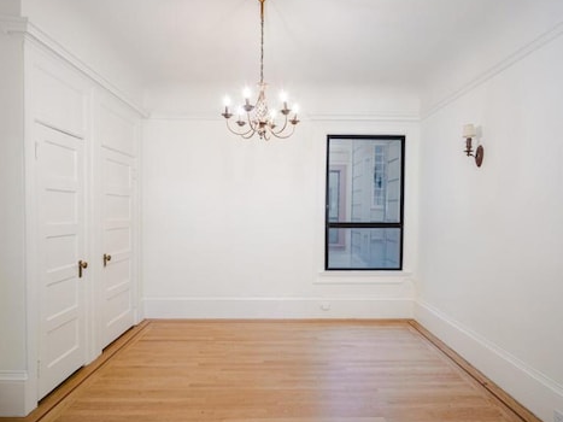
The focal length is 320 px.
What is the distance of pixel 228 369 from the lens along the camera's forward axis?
2728mm

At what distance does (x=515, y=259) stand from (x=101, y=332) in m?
3.63

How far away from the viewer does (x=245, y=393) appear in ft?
7.74

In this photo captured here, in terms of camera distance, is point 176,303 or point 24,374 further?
point 176,303

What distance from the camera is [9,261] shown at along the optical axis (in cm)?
206

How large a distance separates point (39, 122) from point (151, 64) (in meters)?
1.54

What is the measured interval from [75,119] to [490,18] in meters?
3.41

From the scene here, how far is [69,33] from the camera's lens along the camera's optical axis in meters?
2.51

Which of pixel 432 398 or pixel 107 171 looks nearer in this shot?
pixel 432 398

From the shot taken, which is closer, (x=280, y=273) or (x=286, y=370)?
(x=286, y=370)

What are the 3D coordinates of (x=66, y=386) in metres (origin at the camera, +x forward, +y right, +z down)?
(2.41, -1.67, 1.37)

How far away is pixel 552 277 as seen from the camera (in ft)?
6.57

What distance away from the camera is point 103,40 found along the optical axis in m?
2.89

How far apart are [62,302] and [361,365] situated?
100 inches

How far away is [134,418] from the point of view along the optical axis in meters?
2.07

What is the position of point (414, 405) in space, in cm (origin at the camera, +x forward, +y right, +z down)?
(221, 95, 140)

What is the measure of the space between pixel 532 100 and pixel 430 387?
2.26 metres

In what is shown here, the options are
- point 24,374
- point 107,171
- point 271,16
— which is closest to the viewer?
point 24,374

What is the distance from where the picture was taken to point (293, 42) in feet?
9.72

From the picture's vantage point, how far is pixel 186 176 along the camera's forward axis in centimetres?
401

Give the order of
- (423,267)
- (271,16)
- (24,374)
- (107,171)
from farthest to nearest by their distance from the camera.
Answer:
(423,267) > (107,171) > (271,16) > (24,374)

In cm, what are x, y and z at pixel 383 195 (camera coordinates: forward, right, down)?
(430, 140, -20)

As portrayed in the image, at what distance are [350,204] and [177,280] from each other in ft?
8.04
